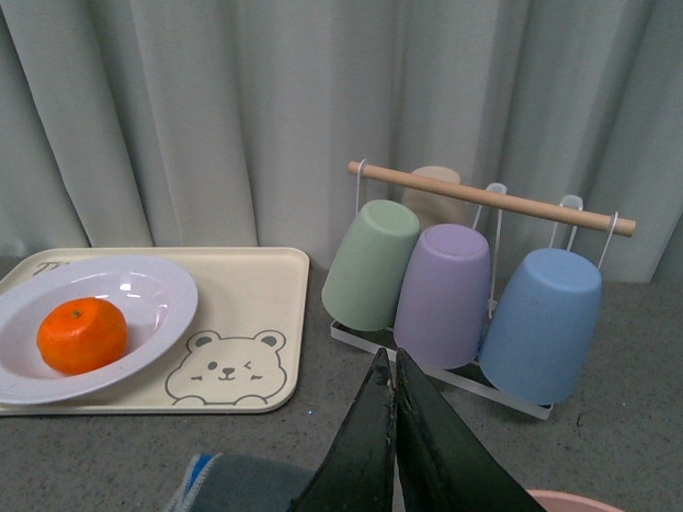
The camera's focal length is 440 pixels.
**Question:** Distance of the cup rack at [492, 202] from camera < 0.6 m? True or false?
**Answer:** true

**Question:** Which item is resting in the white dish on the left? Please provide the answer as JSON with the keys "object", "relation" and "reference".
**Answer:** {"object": "orange fruit", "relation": "in", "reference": "white dish"}

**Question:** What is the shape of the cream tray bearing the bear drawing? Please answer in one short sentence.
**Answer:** The tray is rectangular with rounded corners.

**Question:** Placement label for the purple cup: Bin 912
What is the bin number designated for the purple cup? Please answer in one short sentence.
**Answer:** The purple cup is designated for bin 912.

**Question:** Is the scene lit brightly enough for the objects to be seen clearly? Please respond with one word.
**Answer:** Yes

